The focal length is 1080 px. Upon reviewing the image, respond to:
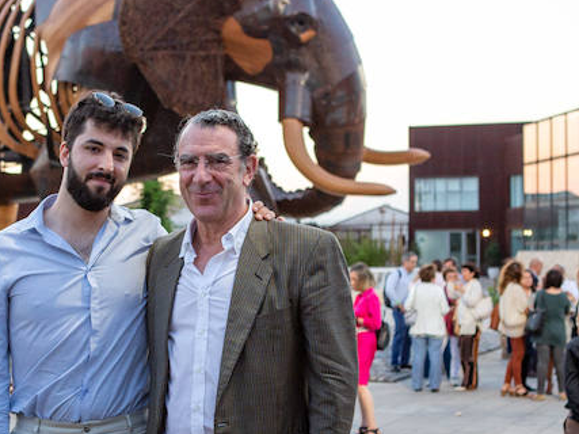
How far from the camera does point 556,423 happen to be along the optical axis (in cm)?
987

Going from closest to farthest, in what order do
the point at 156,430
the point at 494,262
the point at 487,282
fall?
the point at 156,430, the point at 487,282, the point at 494,262

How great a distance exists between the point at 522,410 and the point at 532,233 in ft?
116

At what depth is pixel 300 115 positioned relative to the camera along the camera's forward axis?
9918mm

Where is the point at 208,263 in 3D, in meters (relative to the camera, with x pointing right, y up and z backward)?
(-0.22, -0.13, -2.91)

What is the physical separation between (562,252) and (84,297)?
35.8 meters

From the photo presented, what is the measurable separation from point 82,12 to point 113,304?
8.00 m

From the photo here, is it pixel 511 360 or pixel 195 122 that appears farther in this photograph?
pixel 511 360

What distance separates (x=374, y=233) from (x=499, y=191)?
29.4 feet

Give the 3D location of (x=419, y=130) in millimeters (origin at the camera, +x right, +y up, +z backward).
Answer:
(6249, 4140, -52767)

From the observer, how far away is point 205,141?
9.31 feet

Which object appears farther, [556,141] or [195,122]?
[556,141]

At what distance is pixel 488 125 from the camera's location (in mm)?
52087

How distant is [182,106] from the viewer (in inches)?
402

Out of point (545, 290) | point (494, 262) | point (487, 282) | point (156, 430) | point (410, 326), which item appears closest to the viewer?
point (156, 430)

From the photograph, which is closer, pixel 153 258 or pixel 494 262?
pixel 153 258

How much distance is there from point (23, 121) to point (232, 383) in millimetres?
9249

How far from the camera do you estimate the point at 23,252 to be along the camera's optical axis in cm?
292

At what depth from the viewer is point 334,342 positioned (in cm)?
278

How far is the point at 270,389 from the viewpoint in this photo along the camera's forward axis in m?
2.76

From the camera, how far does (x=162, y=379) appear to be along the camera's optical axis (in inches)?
111

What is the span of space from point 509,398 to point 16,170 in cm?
646

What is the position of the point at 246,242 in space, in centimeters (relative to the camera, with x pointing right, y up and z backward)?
(-12, -7, -285)
